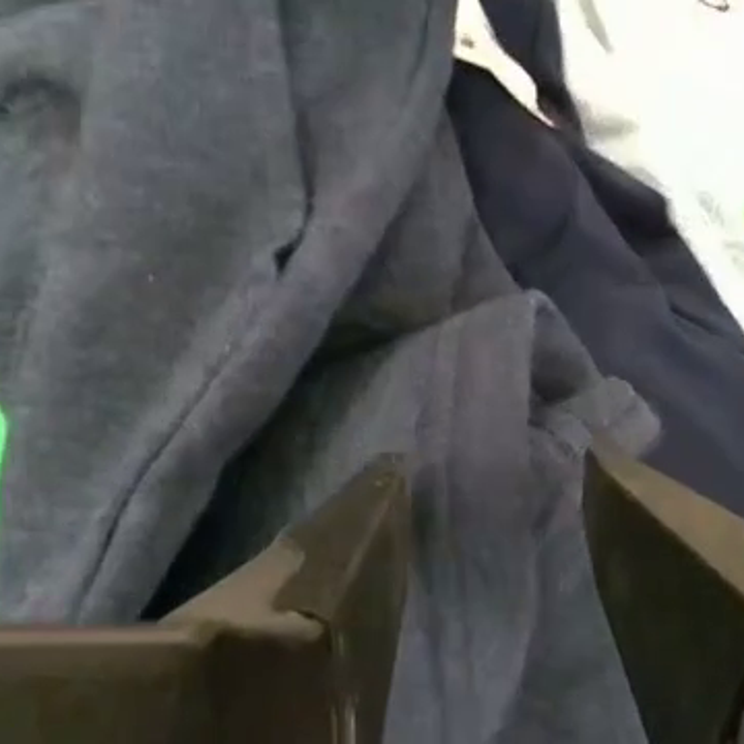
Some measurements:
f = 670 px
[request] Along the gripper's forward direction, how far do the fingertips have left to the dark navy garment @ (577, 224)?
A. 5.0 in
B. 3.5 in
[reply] B. 3.5 in
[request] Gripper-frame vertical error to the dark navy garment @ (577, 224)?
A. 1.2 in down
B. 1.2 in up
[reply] B. 1.2 in up
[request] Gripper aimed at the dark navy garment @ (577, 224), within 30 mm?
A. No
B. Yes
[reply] A. No
